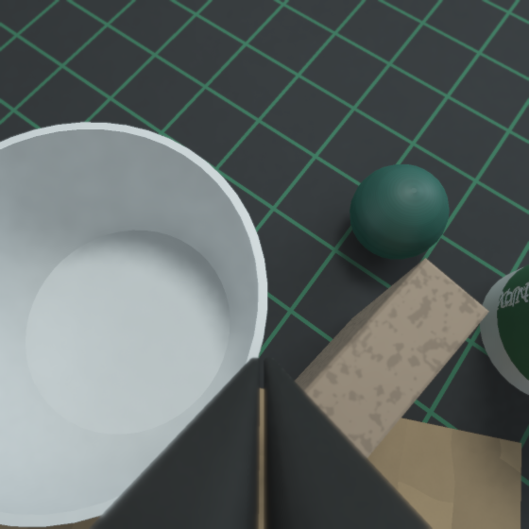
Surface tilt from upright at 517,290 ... 0 degrees
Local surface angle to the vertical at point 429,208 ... 64 degrees
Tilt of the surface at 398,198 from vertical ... 70 degrees
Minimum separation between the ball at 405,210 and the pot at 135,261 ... 5.1 centimeters
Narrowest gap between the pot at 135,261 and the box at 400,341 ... 1.3 centimeters
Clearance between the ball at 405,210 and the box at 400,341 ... 2.8 centimeters
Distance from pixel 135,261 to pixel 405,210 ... 12.5 centimeters
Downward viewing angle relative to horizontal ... 73 degrees
